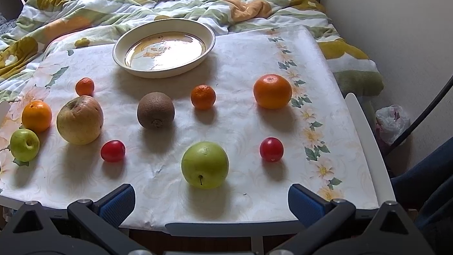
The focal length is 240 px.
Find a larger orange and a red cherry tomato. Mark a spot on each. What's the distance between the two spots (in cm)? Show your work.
Larger orange: at (271, 90), depth ≈ 33.2 cm
Red cherry tomato: at (271, 148), depth ≈ 28.8 cm
Difference across the image ≈ 8.0 cm
Depth difference = 33.2 - 28.8 = 4.4 cm
Straight-line distance = sqrt(difference across the image^2 + depth difference^2) = sqrt(8.0^2 + 4.4^2) = 9.1 cm
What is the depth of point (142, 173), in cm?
29.3
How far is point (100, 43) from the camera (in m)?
0.814
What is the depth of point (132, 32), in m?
0.465
